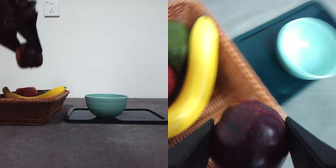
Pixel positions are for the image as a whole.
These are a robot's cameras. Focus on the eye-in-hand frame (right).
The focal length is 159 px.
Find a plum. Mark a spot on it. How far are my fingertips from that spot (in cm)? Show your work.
Where the fingertips would meet: at (251, 122), depth ≈ 12.3 cm
Plum: at (249, 134), depth ≈ 9.5 cm
Forward = object depth − fingertip depth = 9.5 − 12.3 = -2.8 cm
Right of the fingertips ≈ -0.1 cm
Down from the fingertips ≈ 0.0 cm
Distance = √(forward² + right² + down²) = √((-2.8)² + (-0.1)² + 0.0²) = 2.8 cm
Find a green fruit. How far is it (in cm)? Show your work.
Pixel: (172, 42)
Edge pixels: (170, 65), (174, 21)
Span in pixels = √((174 − 170)² + (65 − 21)²) = 44 px
Actual span ≈ 7.4 cm
Distance from the camera = focal length × actual span ÷ span in pixels = 159 × 7.4 ÷ 44 = 26.7 cm
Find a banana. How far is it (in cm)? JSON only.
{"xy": [193, 80], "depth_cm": 23.8}
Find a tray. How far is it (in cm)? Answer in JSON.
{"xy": [260, 47], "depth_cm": 33.6}
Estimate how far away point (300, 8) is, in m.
0.385
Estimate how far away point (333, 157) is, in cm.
7.1
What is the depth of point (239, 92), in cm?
27.3
